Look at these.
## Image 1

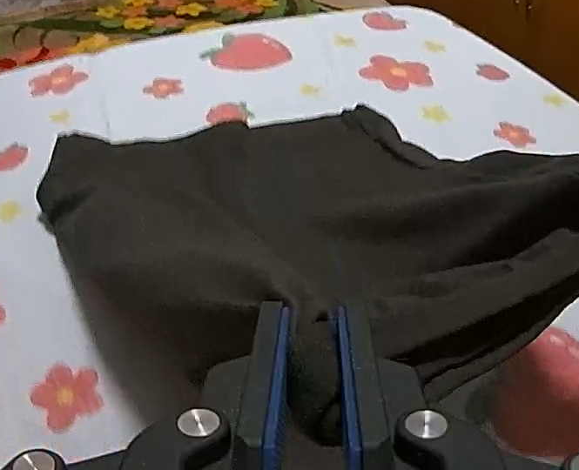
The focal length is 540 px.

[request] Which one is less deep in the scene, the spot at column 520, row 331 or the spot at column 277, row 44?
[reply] the spot at column 520, row 331
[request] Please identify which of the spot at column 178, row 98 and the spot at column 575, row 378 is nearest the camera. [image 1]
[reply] the spot at column 575, row 378
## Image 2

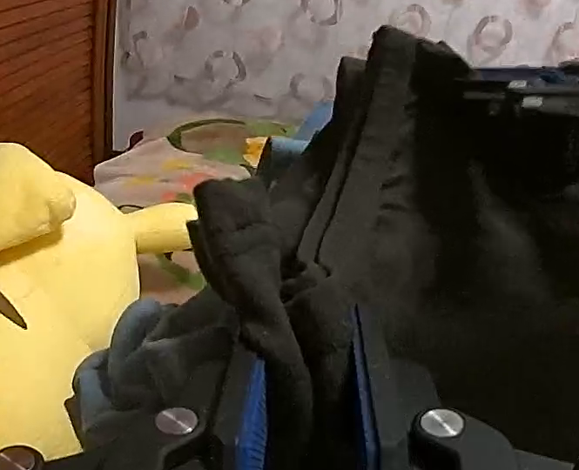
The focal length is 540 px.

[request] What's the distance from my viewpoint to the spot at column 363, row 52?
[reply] about 72.4 inches
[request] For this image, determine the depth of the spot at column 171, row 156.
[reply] about 41.4 inches
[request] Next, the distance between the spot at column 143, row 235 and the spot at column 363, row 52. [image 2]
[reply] about 57.7 inches
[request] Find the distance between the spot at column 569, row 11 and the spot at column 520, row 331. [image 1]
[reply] about 59.2 inches
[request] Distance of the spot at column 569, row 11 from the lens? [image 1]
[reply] about 51.1 inches
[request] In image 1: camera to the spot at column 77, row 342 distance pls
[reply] about 9.4 inches
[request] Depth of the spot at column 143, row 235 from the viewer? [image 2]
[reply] about 23.4 inches
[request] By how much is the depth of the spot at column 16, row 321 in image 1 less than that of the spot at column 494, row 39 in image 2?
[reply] 59.7 inches
